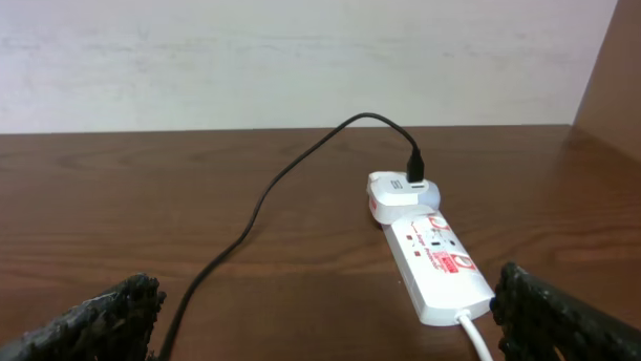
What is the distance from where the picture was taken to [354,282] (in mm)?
314

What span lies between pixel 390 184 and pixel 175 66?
410 millimetres

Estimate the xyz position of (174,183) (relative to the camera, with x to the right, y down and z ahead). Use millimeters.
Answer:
(-197, 4, 457)

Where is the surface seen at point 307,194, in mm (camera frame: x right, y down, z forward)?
(-16, 18, 438)

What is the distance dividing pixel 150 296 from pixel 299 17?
52.3 centimetres

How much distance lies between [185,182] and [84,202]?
0.395ft

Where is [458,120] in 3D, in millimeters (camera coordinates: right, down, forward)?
(263, -114, 646)

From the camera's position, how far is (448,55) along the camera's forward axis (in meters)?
0.580

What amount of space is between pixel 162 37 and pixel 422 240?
0.484m

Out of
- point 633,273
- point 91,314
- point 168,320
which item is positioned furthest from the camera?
point 633,273

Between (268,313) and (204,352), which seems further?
(268,313)

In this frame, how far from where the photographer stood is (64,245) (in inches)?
13.85

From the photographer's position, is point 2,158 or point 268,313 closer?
point 268,313

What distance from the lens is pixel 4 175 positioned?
0.469 metres

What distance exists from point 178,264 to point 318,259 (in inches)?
5.37

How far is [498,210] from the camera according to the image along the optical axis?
418 mm

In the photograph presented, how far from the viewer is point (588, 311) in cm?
6.8

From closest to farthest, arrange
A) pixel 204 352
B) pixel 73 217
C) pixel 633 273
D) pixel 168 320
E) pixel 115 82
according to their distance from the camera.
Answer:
1. pixel 204 352
2. pixel 168 320
3. pixel 633 273
4. pixel 73 217
5. pixel 115 82

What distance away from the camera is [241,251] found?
34.7 cm

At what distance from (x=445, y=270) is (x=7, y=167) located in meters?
0.606

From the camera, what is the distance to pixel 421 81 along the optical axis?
0.600 metres

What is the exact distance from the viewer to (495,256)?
34.7 centimetres

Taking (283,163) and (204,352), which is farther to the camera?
(283,163)
